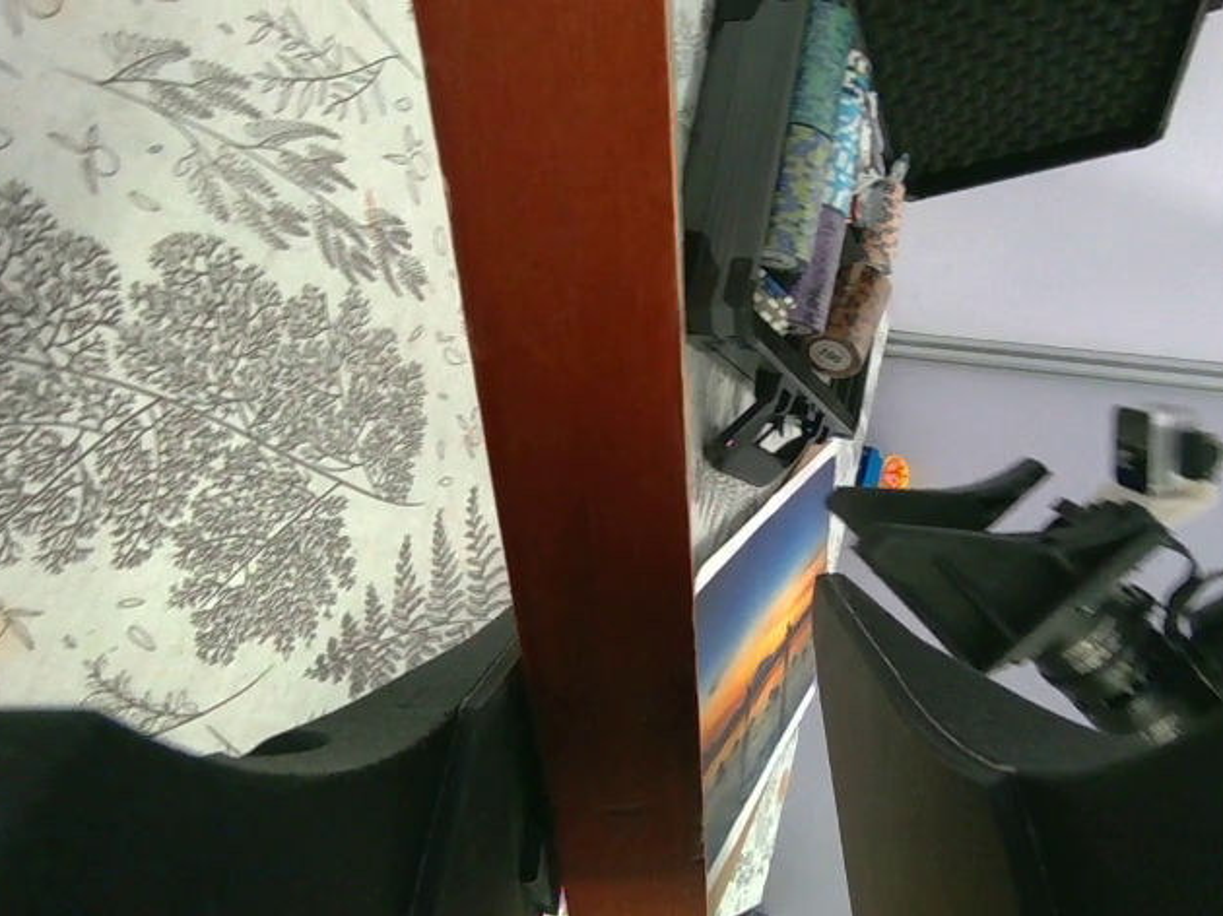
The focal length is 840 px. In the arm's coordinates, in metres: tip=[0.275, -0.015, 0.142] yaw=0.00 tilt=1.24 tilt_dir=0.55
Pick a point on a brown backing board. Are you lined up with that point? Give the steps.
Brown backing board: at (552, 86)
Where the gripper would land if lowered vertically: (171, 476)
Offset right in the image ≈ -0.058 m (measured in the arm's xy plane; from this camera angle, the point appears right of the landing spot)
Offset up in the image ≈ 0.076 m
Image right, in the arm's axes = (cos(yaw), sin(yaw)) = (cos(0.00), sin(0.00)) = (1.000, 0.000)
Image up, in the arm's axes = (-sin(yaw), cos(yaw)) = (0.000, 1.000)
Move = offset right * image right + offset up * image up = -0.058 * (1.000, 0.000) + 0.076 * (0.000, 1.000) = (-0.058, 0.076) m
Goal = tip + move = (0.275, -0.015) + (-0.058, 0.076) = (0.217, 0.061) m
Distance to move = sqrt((-0.058)^2 + 0.076^2) = 0.096 m
Lined up (within 0.02 m)? 0.096 >= 0.02, so no
